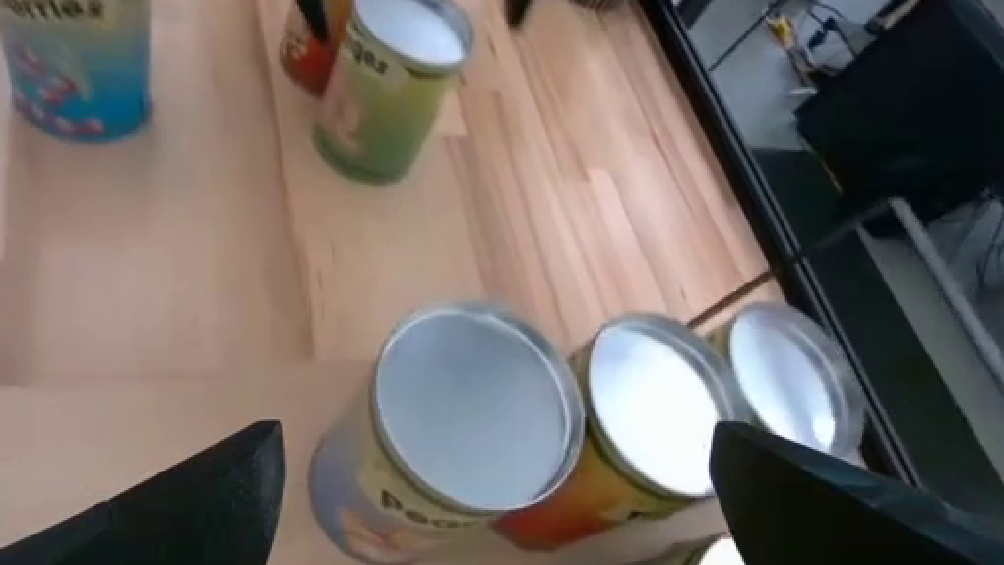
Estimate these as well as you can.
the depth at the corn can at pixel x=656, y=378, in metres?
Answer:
0.226 m.
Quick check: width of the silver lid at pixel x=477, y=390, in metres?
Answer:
Around 0.066 m across.
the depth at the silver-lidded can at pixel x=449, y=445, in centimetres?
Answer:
Looks like 18.4 cm.
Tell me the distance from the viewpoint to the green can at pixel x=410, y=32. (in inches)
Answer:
12.9 in from the camera.
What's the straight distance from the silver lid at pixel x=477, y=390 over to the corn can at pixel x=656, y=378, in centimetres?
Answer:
About 7.1 cm.
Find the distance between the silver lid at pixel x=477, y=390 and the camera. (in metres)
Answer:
Estimated at 0.196 m.
